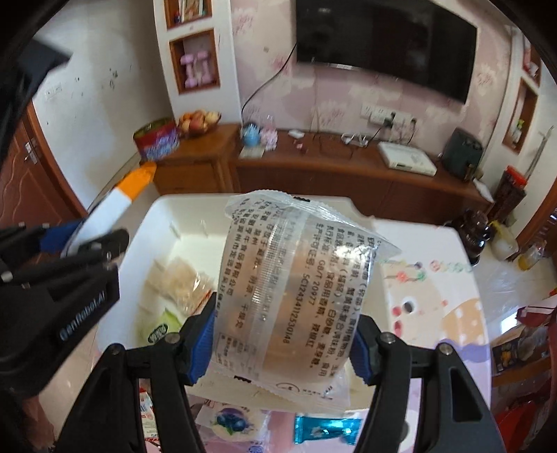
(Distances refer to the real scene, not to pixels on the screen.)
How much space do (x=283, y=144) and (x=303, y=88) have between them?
1.262 feet

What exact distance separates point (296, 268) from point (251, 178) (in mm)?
1134

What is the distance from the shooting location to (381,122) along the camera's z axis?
3.555ft

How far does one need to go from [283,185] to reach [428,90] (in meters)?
1.13

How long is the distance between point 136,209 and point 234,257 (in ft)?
5.76

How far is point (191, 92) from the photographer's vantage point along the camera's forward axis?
97.9 centimetres

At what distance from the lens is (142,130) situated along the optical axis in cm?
86.6

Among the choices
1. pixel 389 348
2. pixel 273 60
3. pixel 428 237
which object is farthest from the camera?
pixel 273 60

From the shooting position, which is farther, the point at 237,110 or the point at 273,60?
the point at 237,110

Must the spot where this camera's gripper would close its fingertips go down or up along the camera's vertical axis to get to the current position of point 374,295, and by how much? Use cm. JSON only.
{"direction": "down", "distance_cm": 2.2}

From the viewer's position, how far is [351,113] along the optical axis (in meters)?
1.09

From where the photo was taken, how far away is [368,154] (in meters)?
1.06

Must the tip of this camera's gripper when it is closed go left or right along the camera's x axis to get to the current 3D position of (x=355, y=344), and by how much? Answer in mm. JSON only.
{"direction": "right", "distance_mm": 31}

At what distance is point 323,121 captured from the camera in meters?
1.18

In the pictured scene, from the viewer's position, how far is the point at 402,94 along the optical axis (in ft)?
2.96

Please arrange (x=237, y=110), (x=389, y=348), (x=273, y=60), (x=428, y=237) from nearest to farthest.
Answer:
(x=389, y=348), (x=428, y=237), (x=273, y=60), (x=237, y=110)

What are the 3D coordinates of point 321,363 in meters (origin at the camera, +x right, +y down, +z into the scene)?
(0.018, 0.052, 0.078)

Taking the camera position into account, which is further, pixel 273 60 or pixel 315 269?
pixel 273 60

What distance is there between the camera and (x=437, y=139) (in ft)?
3.45

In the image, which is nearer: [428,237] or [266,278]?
[266,278]

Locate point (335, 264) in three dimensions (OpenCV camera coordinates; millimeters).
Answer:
(23, 10, 83)

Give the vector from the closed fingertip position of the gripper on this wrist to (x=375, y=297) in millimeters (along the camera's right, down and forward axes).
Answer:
(100, 23, 74)

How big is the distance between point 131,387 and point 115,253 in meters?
0.09

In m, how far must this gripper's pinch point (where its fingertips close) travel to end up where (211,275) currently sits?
0.20

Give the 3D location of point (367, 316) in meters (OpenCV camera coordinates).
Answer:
(0.041, 0.035, 0.088)

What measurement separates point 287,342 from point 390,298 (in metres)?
0.25

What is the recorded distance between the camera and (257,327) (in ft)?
0.27
